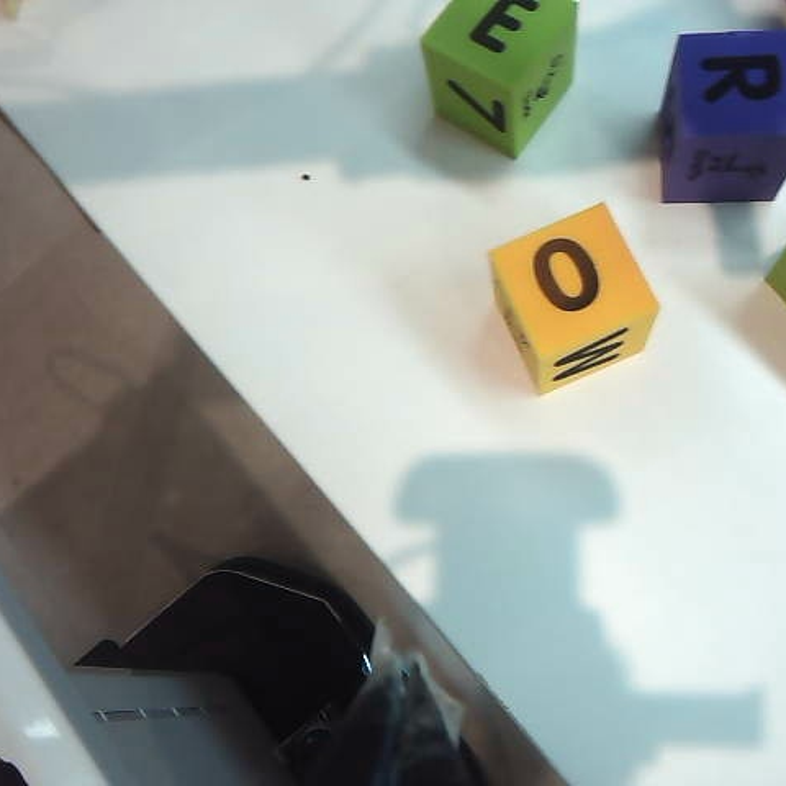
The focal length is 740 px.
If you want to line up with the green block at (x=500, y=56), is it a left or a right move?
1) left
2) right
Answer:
2
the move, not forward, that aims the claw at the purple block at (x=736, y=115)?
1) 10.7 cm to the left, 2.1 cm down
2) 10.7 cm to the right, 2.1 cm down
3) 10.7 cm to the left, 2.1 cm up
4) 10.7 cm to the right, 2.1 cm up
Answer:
4
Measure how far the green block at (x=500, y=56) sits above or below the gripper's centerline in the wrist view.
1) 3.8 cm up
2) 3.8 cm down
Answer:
1
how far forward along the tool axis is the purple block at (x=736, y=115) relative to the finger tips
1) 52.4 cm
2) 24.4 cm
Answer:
2
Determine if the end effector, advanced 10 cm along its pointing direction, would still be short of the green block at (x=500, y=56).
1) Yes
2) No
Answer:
1
